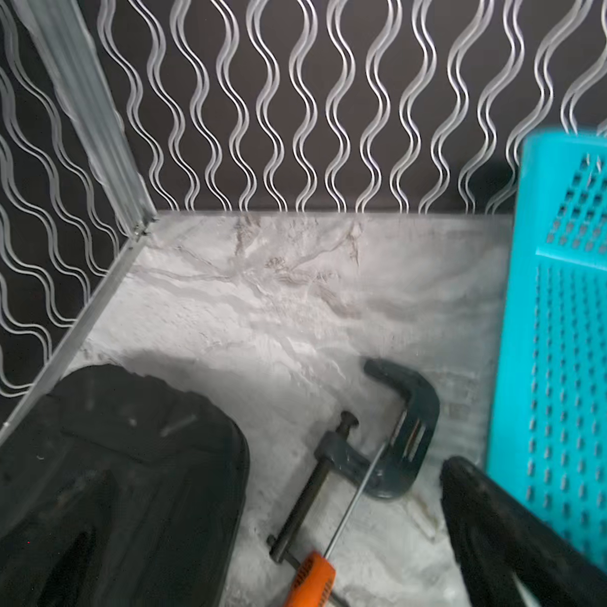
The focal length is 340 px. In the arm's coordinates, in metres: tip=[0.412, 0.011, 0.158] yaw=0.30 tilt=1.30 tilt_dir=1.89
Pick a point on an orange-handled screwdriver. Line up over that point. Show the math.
Orange-handled screwdriver: at (310, 578)
Where the gripper would land: (298, 574)
Gap right in the picture ≈ 0.007 m
Gap up in the picture ≈ -0.002 m
Picture right, in the arm's axes = (cos(yaw), sin(yaw)) = (cos(0.30), sin(0.30)) = (0.955, 0.296)
Picture up, in the arm's axes = (-sin(yaw), cos(yaw)) = (-0.296, 0.955)
Move = gap right × picture right + gap up × picture up = 0.007 × (0.955, 0.296) + (-0.002) × (-0.296, 0.955) = (0.007, 0.000) m
Target = tip + move = (0.412, 0.011) + (0.007, 0.000) = (0.419, 0.011) m
Length of the move = √(0.007² + 0.000²) = 0.007 m
Already lined up (within 0.02 m)? 0.007 < 0.02, so yes
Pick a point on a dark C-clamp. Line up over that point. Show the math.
Dark C-clamp: at (397, 435)
Where the gripper would land: (298, 574)
Gap right in the picture ≈ 0.070 m
Gap up in the picture ≈ 0.070 m
Picture right, in the arm's axes = (cos(yaw), sin(yaw)) = (cos(0.30), sin(0.30)) = (0.955, 0.296)
Picture up, in the arm's axes = (-sin(yaw), cos(yaw)) = (-0.296, 0.955)
Move = gap right × picture right + gap up × picture up = 0.070 × (0.955, 0.296) + 0.070 × (-0.296, 0.955) = (0.046, 0.088) m
Target = tip + move = (0.412, 0.011) + (0.046, 0.088) = (0.458, 0.099) m
Length of the move = √(0.046² + 0.088²) = 0.099 m
Already lined up (within 0.02 m)? 0.099 ≥ 0.02, so no
